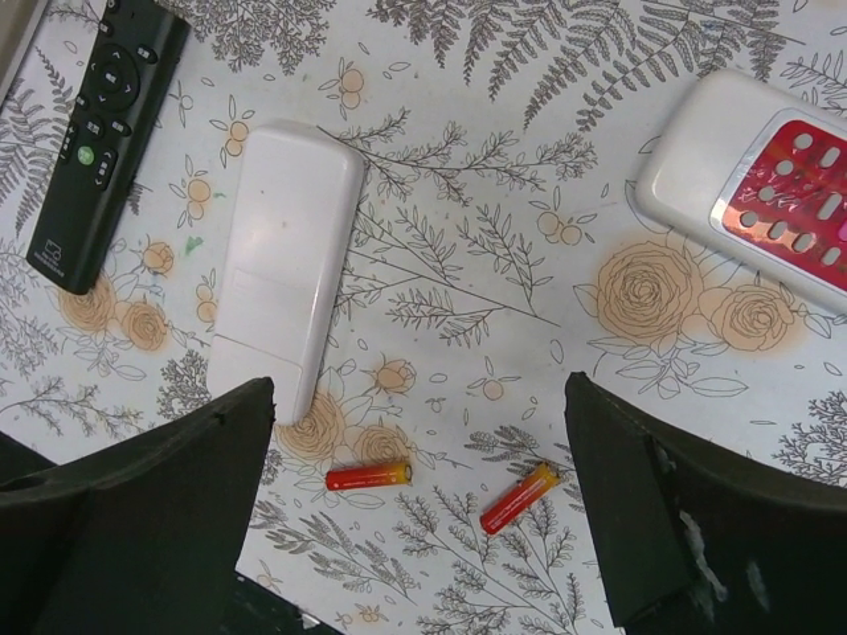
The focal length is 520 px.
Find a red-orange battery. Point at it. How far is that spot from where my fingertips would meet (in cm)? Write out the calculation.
Where the fingertips would meet: pixel (419, 390), depth ~ 14.9 cm
Red-orange battery: pixel (392, 472), depth ~ 24.7 cm
Ahead = object depth - fingertip depth = 24.7 - 14.9 = 9.8 cm
Right of the fingertips ~ -1.4 cm
Down from the fingertips ~ 5.2 cm
Straight-line distance = sqrt(ahead**2 + right**2 + down**2) = sqrt(9.8**2 + (-1.4)**2 + 5.2**2) = 11.2 cm
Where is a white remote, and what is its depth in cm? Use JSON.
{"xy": [301, 177], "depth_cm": 22.1}
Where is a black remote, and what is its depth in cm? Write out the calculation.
Pixel: (139, 40)
Opposite edges: (66, 131), (141, 156)
Apparent size = sqrt((141 - 66)**2 + (156 - 131)**2) = 79 px
Actual size ~ 3.7 cm
Depth = focal length * actual size / apparent size = 520 * 3.7 / 79 = 24.4 cm
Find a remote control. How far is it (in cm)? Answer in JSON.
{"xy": [745, 171], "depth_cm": 17.9}
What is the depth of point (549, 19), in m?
0.200
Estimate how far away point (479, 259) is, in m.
0.226
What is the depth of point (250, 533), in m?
0.289
